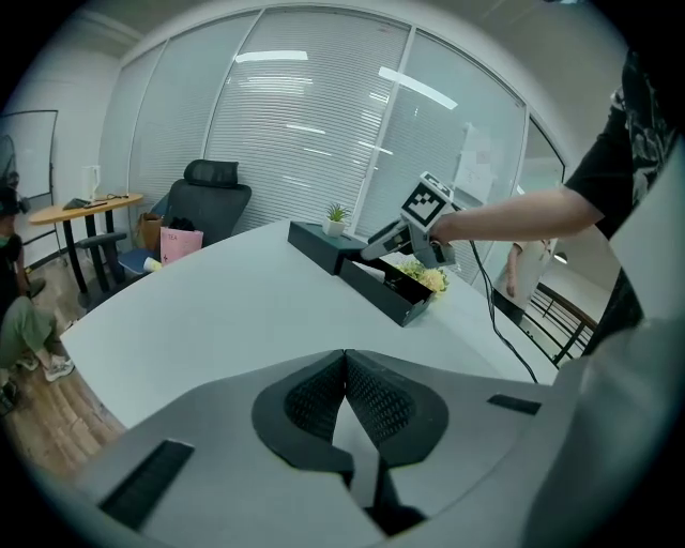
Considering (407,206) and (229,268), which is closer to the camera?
(407,206)

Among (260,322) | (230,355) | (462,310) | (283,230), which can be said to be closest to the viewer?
(230,355)

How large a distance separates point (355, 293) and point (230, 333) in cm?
23.5

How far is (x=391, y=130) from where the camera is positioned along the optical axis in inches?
29.64

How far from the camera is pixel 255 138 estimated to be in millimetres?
740

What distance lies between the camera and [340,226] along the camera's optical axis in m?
0.429

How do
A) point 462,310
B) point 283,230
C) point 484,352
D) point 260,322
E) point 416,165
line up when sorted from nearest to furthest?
point 260,322, point 484,352, point 462,310, point 283,230, point 416,165

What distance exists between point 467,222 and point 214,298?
436 mm

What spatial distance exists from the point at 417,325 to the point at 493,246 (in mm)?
1369

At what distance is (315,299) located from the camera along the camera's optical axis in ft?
0.919

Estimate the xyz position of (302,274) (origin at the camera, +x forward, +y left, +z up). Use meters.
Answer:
(0.345, 0.090, -0.003)

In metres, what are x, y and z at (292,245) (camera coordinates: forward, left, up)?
(0.492, 0.160, 0.087)

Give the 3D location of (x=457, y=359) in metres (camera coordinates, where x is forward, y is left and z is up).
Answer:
(0.224, -0.195, -0.147)

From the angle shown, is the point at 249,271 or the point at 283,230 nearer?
the point at 249,271

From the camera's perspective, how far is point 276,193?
0.890 meters

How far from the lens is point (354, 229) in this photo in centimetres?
97.7

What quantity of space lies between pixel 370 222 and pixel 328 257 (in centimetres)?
70.3

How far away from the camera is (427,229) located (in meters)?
0.239

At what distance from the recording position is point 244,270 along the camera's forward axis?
294 mm

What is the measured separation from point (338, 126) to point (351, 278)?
0.937m

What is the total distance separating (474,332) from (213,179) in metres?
1.306

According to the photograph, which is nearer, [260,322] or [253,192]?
[260,322]

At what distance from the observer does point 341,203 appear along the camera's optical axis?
931 millimetres
